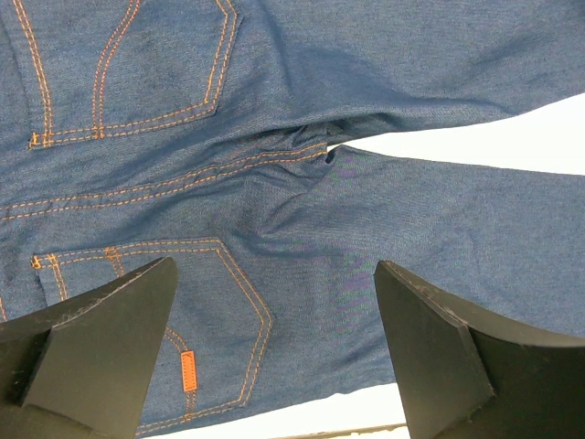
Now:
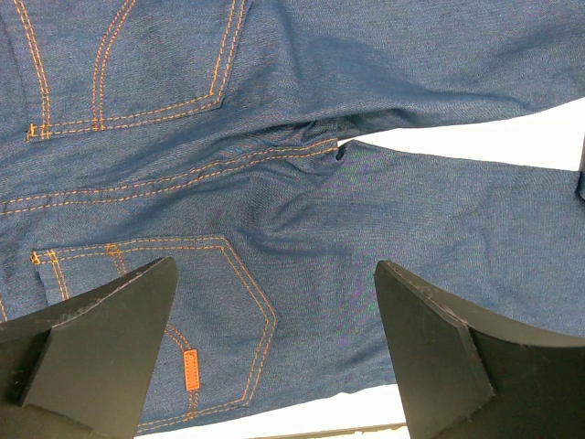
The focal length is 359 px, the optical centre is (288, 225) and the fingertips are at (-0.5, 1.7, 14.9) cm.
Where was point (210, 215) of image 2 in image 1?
[206, 218]
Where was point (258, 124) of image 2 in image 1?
[250, 130]
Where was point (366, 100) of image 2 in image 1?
[352, 105]
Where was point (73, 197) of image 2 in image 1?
[73, 202]
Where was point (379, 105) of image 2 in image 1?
[365, 110]
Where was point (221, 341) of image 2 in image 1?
[217, 342]
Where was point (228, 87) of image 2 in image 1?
[222, 95]
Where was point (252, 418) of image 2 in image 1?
[249, 419]
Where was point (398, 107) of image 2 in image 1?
[383, 112]
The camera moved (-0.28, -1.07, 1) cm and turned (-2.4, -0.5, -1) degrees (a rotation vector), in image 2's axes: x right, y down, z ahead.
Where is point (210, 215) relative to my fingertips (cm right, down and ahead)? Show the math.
Match in image 1: (206, 218)
Lens distortion: small
With the camera's turn undone = (206, 218) rotated by (2.4, 0.5, 1) degrees = (209, 202)
Parallax in y = 202 - 215 = -13 px
Pixels from centre = 202 - 225 = -23 px
Depth = (focal length * move down - pixels from centre * move ahead) / parallax = (359 * (-1.07) - (-23) * 1) / (-13) = (-384.13 - (-23)) / (-13) = -361.13 / (-13) = 27.8 cm
Right of the camera = (x - centre x) * depth / focal length = (210 - 288) * 27.8 / 359 = -6.0 cm
Down from the camera = (y - centre y) * depth / focal length = (215 - 225) * 27.8 / 359 = -0.8 cm
From the fingertips = (right, down, depth) - fingertips = (-6.0, -0.8, 27.8) - (-0.5, 1.7, 14.9) = (-5.5, -2.5, 12.9) cm
Between the fingers? no
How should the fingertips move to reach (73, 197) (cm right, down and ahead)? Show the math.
Match in image 1: (73, 202)
Lens distortion: small
With the camera's turn undone = (73, 202) rotated by (2.4, 0.5, 1) degrees = (77, 183)
Parallax in y = 183 - 197 = -14 px
Pixels from centre = 183 - 225 = -42 px
Depth = (focal length * move down - pixels from centre * move ahead) / parallax = (359 * (-1.07) - (-42) * 1) / (-14) = (-384.13 - (-42)) / (-14) = -342.13 / (-14) = 24.4 cm
Right of the camera ~ -14.8 cm
Down from the camera ~ -1.9 cm
From the fingertips = (right, down, depth) - fingertips = (-14.8, -1.9, 24.4) - (-0.5, 1.7, 14.9) = (-14.3, -3.6, 9.5) cm
Between the fingers? no
